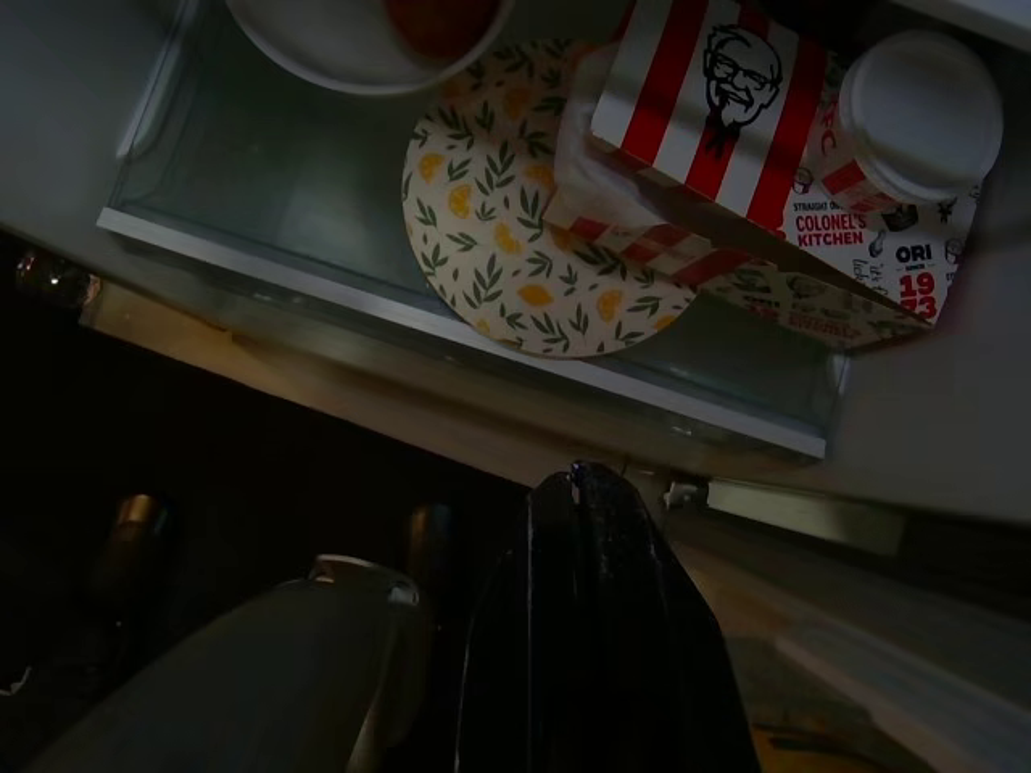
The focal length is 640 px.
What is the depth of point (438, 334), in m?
0.32
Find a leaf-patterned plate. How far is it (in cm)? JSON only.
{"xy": [542, 290], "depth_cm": 31.2}
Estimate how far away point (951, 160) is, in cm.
21.8
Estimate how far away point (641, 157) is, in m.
0.23
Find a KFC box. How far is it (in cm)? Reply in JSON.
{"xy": [717, 95], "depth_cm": 24.1}
